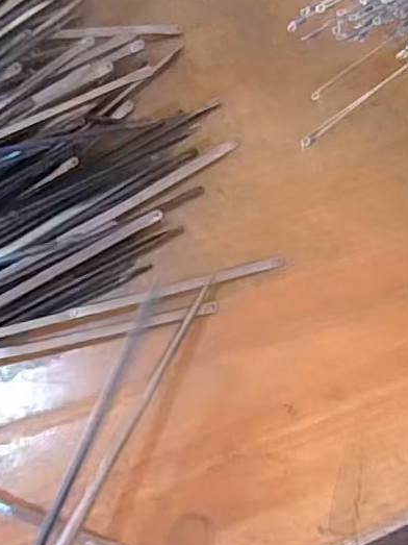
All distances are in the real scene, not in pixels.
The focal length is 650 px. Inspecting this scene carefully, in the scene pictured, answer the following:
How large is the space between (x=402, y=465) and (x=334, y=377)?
0.042 metres

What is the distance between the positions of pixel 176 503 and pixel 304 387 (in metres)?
0.069

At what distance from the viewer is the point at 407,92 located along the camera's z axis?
1.043 ft

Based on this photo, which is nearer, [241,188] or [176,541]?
[176,541]

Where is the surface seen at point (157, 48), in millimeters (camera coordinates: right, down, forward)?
(-23, -113, 316)

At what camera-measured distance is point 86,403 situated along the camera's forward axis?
0.283m

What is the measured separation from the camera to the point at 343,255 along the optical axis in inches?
11.75

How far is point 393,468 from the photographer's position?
28.0 centimetres

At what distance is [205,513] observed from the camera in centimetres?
27.2

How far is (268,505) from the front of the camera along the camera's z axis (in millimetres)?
274

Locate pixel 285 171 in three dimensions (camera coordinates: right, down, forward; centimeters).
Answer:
(3.8, -4.7, 30.1)

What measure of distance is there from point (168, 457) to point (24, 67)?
0.175m

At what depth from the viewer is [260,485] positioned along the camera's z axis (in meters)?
0.276

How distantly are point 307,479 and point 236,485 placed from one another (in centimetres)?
2.9

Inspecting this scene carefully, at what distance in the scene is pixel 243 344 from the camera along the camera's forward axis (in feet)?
0.940

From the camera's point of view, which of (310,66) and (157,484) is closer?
(157,484)

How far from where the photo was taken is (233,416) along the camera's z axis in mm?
280

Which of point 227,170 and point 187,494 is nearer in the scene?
point 187,494

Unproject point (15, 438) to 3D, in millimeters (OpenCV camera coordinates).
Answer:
(-77, 66, 278)

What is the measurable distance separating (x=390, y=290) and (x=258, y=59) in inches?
5.06

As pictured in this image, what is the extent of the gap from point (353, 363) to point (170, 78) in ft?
0.520
